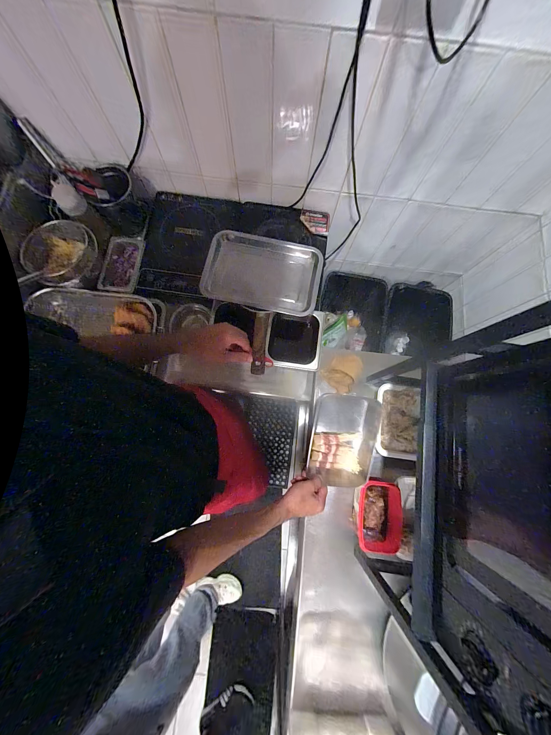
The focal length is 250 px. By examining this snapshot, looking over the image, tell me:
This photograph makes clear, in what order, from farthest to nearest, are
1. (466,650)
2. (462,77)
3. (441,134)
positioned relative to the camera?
(441,134) > (462,77) > (466,650)

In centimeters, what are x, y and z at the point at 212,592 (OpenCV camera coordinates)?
(-33.3, 119.2, 131.6)

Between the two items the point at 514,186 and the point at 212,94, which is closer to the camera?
the point at 212,94

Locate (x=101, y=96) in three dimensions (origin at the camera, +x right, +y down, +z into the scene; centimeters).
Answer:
(-43.6, -68.0, 62.3)

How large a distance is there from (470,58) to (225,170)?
0.58m

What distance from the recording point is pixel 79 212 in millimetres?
745

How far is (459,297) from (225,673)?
2.32 m

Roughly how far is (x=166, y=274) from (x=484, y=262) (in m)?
1.16

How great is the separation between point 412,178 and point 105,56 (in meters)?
0.77

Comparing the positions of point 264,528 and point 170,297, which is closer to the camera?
point 264,528

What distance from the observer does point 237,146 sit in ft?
2.22

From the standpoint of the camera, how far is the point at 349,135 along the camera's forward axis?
591 millimetres

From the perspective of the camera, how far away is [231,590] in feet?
4.39

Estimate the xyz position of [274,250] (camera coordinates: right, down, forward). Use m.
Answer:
(-0.004, -0.342, 0.726)

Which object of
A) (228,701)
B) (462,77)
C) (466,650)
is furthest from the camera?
(228,701)

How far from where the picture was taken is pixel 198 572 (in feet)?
1.41

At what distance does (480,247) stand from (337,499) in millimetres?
995

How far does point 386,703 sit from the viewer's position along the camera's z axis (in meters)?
0.64

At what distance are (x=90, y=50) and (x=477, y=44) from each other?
764 millimetres

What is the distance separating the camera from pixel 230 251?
71.9 cm

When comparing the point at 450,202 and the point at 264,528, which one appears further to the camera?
the point at 450,202

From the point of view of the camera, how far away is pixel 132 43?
52.0 centimetres

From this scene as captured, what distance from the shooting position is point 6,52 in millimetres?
582
